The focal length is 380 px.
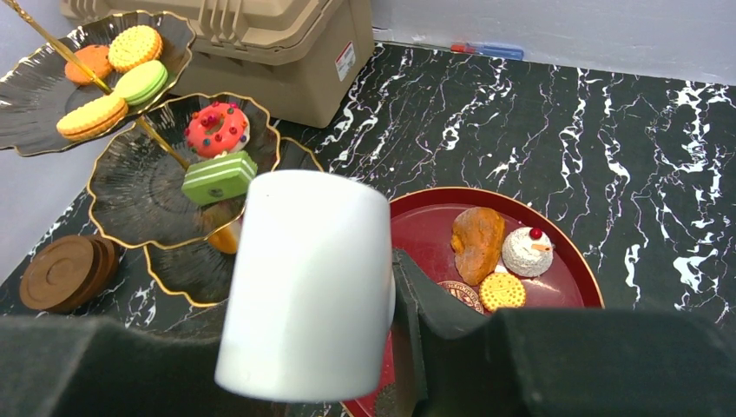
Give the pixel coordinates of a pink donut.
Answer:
[216, 126]

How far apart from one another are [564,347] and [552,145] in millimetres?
540

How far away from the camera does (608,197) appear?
0.457 meters

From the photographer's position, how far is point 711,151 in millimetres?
461

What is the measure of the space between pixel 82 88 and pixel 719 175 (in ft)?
2.225

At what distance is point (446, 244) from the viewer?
463mm

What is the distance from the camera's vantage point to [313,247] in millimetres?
81

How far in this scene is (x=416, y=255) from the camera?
0.465 m

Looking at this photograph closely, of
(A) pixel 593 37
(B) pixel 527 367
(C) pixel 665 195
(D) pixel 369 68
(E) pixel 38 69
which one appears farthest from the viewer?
(D) pixel 369 68

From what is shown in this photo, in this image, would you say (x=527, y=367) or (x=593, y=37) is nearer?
(x=527, y=367)

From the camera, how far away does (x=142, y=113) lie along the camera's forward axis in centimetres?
29.0

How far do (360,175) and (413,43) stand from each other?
0.950ft

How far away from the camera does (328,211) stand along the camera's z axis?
8.5 centimetres

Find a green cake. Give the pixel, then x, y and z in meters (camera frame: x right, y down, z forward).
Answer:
[219,177], at (-0.146, -0.034, 0.367)

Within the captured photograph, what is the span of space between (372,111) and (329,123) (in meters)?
0.072

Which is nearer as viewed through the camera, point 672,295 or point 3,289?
point 672,295

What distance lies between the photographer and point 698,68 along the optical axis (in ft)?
1.666

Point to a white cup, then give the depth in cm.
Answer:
(305, 261), 8.0 cm

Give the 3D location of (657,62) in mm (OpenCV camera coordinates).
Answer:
(406, -210, 523)

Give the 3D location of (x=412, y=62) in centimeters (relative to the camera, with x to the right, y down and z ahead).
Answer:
(7.5, -25.7, 64.3)
